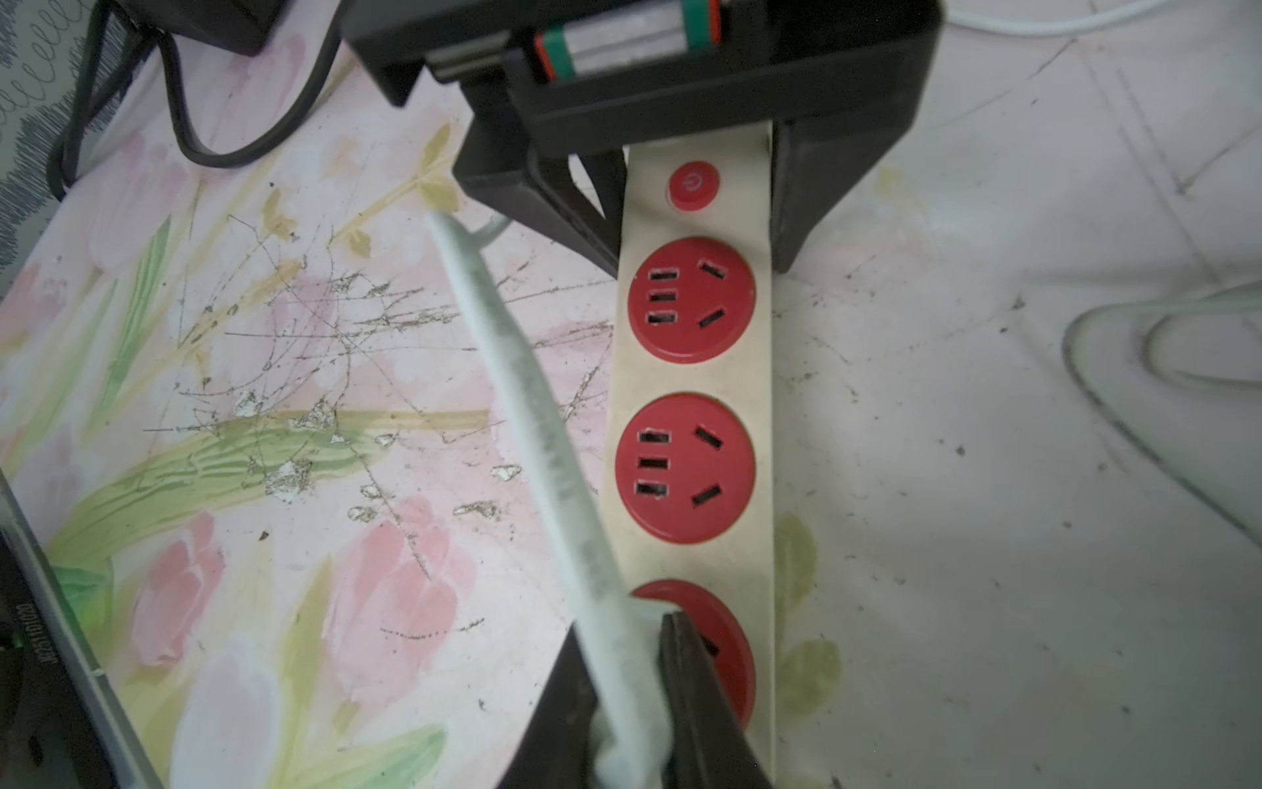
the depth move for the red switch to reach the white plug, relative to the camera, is closer
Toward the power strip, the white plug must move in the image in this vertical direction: up.
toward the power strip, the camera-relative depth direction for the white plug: farther
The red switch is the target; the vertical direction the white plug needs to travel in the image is up.
